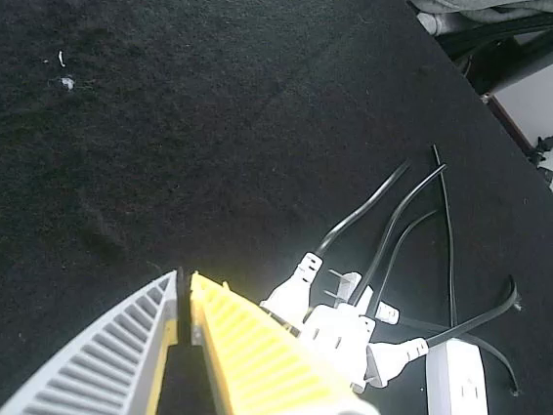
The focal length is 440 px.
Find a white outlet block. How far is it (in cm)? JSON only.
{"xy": [457, 383], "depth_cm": 25.1}
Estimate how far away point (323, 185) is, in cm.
26.2
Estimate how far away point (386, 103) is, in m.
0.303
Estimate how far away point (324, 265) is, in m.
0.247
